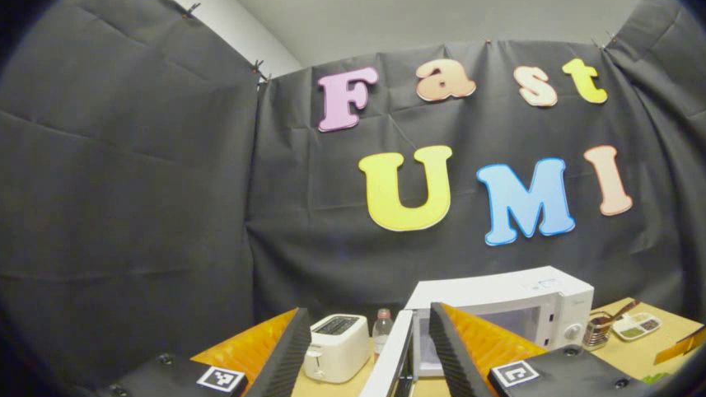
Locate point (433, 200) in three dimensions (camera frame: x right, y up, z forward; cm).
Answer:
(28.6, -1.0, 90.3)

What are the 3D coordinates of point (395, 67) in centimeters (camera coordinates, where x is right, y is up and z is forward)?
(20.1, 73.5, 114.0)

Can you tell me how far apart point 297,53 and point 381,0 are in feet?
4.139

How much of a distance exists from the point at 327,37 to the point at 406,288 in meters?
2.851

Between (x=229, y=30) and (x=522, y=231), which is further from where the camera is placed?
(x=229, y=30)

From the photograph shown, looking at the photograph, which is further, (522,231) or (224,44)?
(224,44)

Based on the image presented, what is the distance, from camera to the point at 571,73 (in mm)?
831

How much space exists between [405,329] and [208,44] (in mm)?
1463

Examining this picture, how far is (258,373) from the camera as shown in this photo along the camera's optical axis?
0.252ft

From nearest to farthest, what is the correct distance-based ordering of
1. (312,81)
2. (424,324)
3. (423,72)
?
1. (424,324)
2. (423,72)
3. (312,81)

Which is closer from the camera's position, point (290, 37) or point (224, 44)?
point (224, 44)

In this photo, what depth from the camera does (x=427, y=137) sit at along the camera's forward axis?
0.984 metres

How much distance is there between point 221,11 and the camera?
156.9 centimetres

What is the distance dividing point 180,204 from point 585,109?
1717 mm

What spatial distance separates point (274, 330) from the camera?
0.388 ft

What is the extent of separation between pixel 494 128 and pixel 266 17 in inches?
104.53

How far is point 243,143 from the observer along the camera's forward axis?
1.121 meters

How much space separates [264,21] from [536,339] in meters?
3.362

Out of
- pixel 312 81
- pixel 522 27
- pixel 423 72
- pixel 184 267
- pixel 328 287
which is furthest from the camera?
pixel 522 27

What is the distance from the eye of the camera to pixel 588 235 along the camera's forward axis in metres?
0.684

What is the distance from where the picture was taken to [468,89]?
0.978 m

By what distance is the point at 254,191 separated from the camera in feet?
3.570

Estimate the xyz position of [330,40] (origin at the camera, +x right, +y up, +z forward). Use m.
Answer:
(-0.273, 1.973, 2.425)
